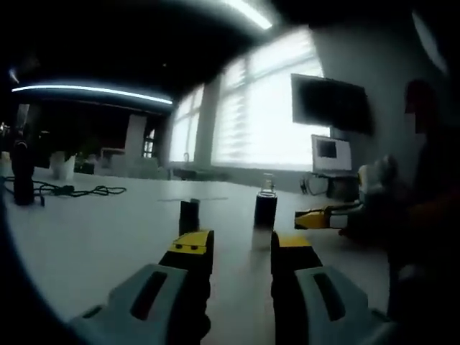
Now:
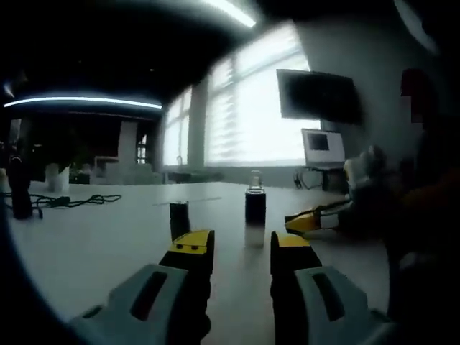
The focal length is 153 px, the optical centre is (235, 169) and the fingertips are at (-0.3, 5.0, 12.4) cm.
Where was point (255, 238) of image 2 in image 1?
[262, 241]
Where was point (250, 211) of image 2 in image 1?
[260, 214]
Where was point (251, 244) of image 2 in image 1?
[258, 247]
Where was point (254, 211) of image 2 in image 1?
[263, 214]
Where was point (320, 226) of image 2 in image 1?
[328, 225]
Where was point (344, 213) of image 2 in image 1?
[354, 214]
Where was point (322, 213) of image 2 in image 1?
[332, 213]
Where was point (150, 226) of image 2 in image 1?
[155, 222]
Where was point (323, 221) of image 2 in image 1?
[332, 221]
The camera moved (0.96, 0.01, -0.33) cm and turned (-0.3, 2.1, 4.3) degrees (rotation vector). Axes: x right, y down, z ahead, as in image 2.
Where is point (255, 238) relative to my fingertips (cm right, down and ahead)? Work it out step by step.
Same point in image 1: (262, 241)
Lens distortion: small
Corrected for the turn = (262, 241) rotated by (0.3, -2.1, -4.3) degrees = (261, 238)
Disparity in x = 261 - 255 = 6 px, too small to triangulate
Depth ≈ 21.6 cm
Right of the camera ≈ 3.0 cm
Down from the camera ≈ 10.5 cm
Offset = (right, down, depth) - fingertips = (3.0, 10.5, 21.6) - (-0.3, 5.0, 12.4) = (3.3, 5.5, 9.2) cm
Between the fingers? no
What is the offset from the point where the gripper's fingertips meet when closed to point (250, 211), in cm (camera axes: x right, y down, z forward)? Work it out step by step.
Same point in image 1: (260, 214)
Lens distortion: small
Corrected for the turn = (260, 214) rotated by (0.3, -2.1, -4.3) degrees = (257, 211)
Disparity in x = 257 - 250 = 7 px, too small to triangulate
Depth ≈ 21.5 cm
Right of the camera ≈ 2.2 cm
Down from the camera ≈ 6.1 cm
Offset = (right, down, depth) - fingertips = (2.2, 6.1, 21.5) - (-0.3, 5.0, 12.4) = (2.5, 1.1, 9.1) cm
Between the fingers? no
